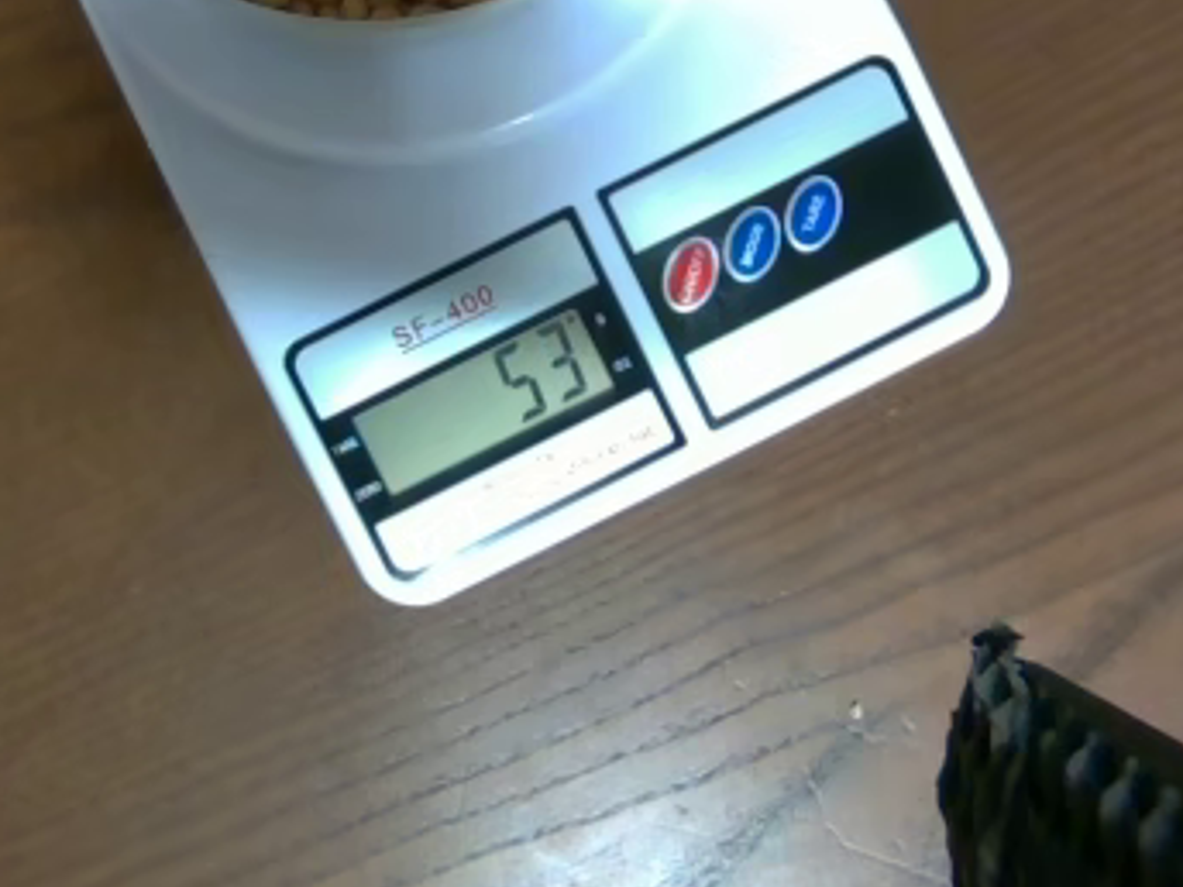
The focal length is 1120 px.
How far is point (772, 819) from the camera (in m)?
0.240
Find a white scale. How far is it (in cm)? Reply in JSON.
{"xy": [555, 297], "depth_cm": 23.1}
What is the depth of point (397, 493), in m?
0.231
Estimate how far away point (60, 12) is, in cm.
25.9
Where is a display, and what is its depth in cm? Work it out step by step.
Location: (534, 376)
Edge pixels: (372, 454), (596, 348)
Size in the image = sqrt((596 - 372)^2 + (454 - 348)^2) = 248 px
Physical size: about 5.1 cm
Depth = focal length * physical size / size in the image = 1120 * 5.1 / 248 = 23.0 cm
